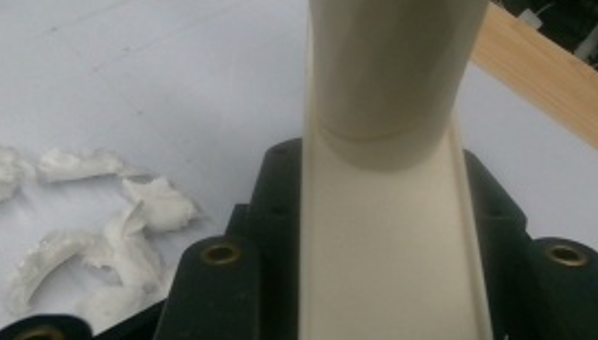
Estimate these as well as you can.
point (239, 314) distance from lens: 6.1cm.
proximity winner point (283, 80) vs the brush handle near (391, 176): The brush handle near (391, 176).
Euclidean point (176, 299)–the brush handle near (391, 176): 4.3cm.
point (500, 299) depth (from camera): 7.6cm.
camera range to point (568, 93): 27.8cm.
point (566, 53) camera range: 30.1cm.
foreground pick, point (176, 299) vs point (90, 141): Point (176, 299).
